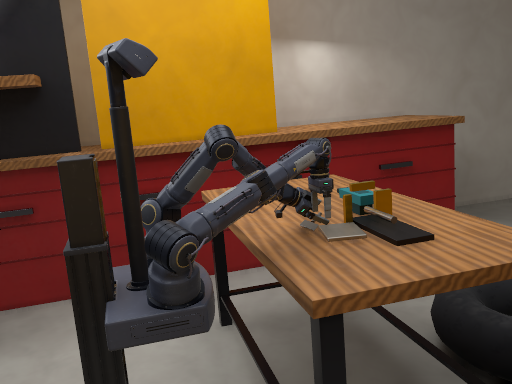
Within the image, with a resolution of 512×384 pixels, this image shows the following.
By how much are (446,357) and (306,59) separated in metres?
3.276

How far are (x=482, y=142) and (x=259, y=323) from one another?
3.685 meters

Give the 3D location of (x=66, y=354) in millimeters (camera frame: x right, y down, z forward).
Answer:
(-1078, 925, 2751)

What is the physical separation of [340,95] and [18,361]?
140.09 inches

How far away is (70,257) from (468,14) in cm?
502.1

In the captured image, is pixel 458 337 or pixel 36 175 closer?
pixel 458 337

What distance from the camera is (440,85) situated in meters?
5.070

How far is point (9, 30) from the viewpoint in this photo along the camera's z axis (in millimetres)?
3368

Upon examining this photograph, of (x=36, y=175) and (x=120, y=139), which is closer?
(x=120, y=139)

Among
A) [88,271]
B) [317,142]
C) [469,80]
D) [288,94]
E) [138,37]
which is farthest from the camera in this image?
[469,80]

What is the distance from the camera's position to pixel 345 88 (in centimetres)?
479.3

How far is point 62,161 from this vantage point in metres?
1.284

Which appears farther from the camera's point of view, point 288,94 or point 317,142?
point 288,94

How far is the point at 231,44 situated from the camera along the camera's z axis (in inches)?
149.13

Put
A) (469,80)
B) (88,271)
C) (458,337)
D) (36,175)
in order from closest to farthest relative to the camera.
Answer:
(88,271) < (458,337) < (36,175) < (469,80)

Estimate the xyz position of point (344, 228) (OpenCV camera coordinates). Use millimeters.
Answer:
(323, 133, 1765)

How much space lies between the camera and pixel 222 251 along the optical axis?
112.60 inches

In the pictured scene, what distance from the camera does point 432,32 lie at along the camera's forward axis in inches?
194.83

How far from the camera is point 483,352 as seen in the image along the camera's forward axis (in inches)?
84.40

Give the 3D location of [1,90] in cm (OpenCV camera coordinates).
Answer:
(-179.7, -71.7, 341.4)

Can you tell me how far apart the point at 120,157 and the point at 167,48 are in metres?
2.522

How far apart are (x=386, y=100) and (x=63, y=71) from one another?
3079mm

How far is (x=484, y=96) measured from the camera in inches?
206.05
